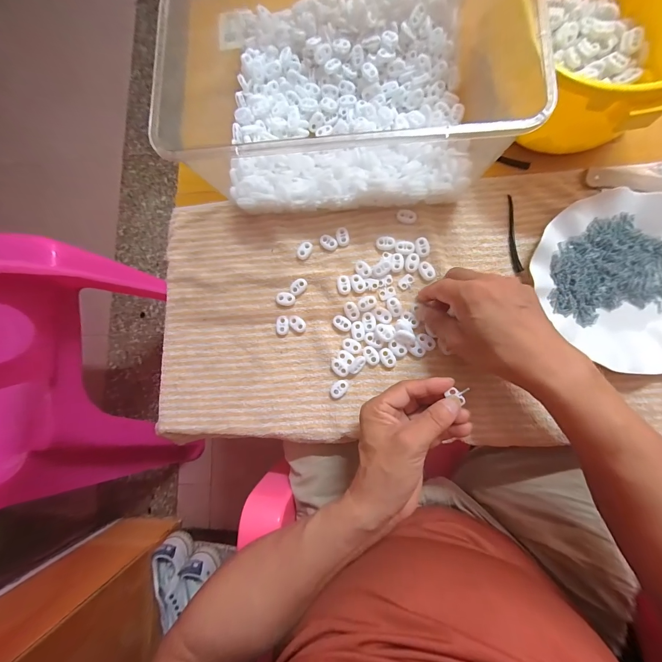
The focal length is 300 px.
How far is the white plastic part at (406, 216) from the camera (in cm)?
35.0
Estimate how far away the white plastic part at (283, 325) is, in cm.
35.3
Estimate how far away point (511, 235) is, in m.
0.34
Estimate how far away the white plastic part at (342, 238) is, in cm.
35.9
